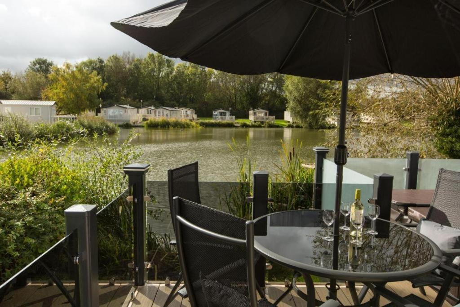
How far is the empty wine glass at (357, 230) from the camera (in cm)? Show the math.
Endpoints: (357, 213), (356, 247)
True span ≈ 17.7 cm
Span in pixels = √((357 - 356)² + (247 - 213)²) = 34 px
Focal length ≈ 340 px
Depth = focal length · true span / span in pixels = 340 · 17.7 / 34 = 177.0 cm
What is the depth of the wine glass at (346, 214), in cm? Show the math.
Endpoints: (345, 202), (344, 230)
True span ≈ 15.7 cm
Span in pixels = √((345 - 344)² + (230 - 202)²) = 28 px
Depth = focal length · true span / span in pixels = 340 · 15.7 / 28 = 190.6 cm
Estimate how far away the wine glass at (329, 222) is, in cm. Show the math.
Endpoints: (328, 209), (328, 241)
True span ≈ 16.6 cm
Span in pixels = 241 - 209 = 32 px
Depth = focal length · true span / span in pixels = 340 · 16.6 / 32 = 176.4 cm
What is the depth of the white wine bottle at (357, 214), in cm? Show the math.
Endpoints: (356, 189), (356, 239)
True span ≈ 26.3 cm
Span in pixels = 239 - 189 = 50 px
Depth = focal length · true span / span in pixels = 340 · 26.3 / 50 = 178.8 cm
